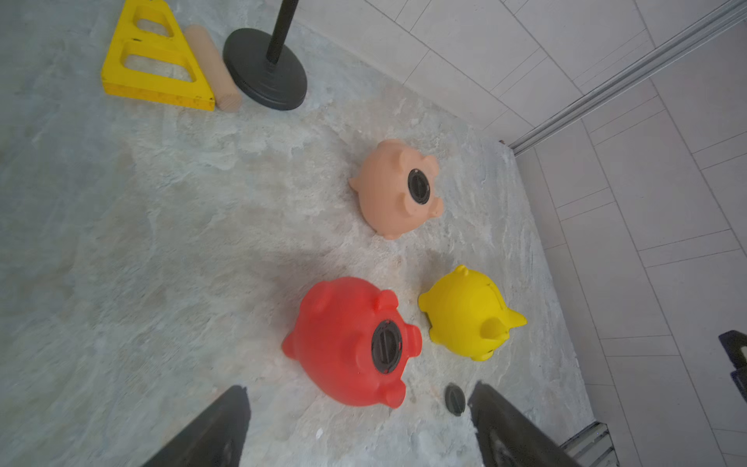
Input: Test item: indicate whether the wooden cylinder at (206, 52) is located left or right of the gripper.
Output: left
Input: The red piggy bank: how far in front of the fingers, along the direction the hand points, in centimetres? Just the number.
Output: 9.6
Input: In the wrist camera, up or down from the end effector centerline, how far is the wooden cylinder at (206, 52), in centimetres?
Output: 13.9 up
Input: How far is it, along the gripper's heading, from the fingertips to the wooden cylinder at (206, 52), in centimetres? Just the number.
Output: 30.4
